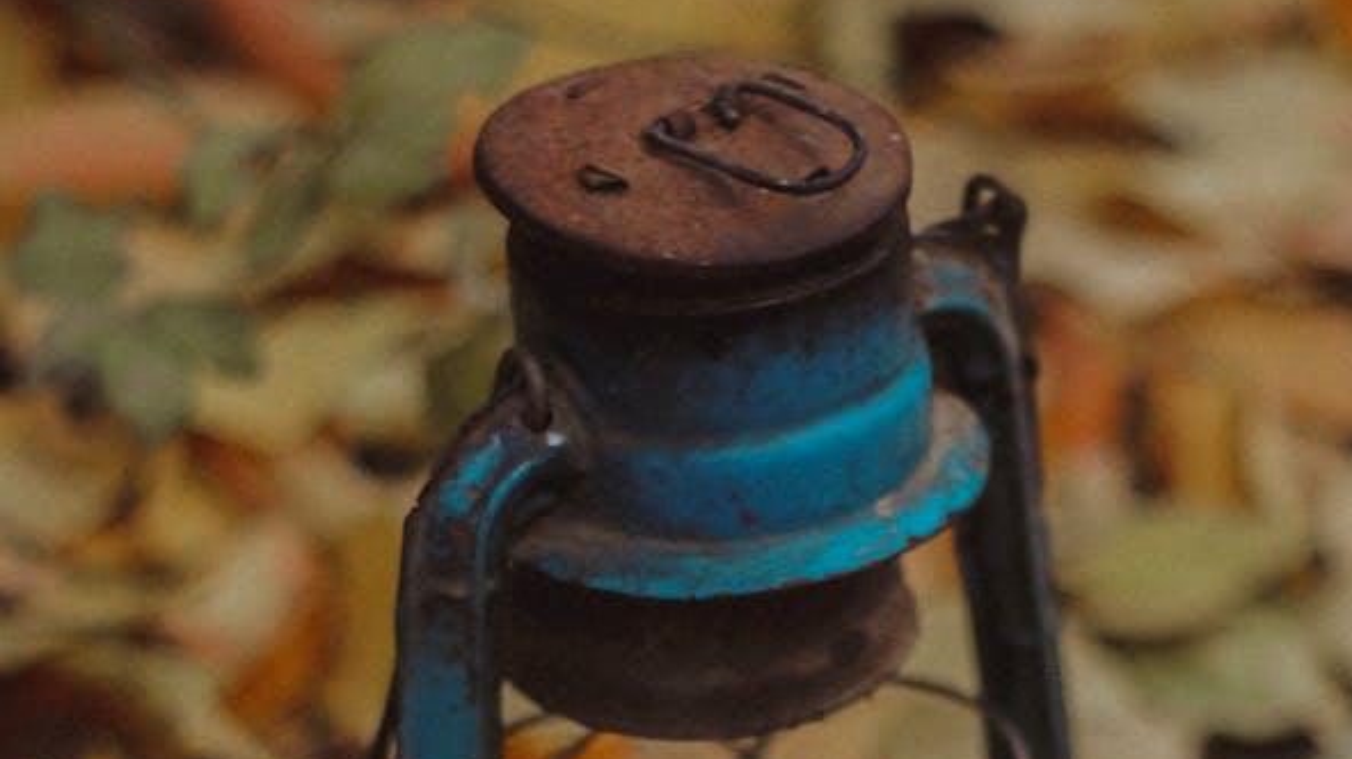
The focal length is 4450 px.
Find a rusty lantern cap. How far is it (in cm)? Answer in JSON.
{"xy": [698, 174], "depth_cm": 69.3}
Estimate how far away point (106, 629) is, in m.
0.98
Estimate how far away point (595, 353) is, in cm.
69.4
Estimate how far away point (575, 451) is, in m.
0.70
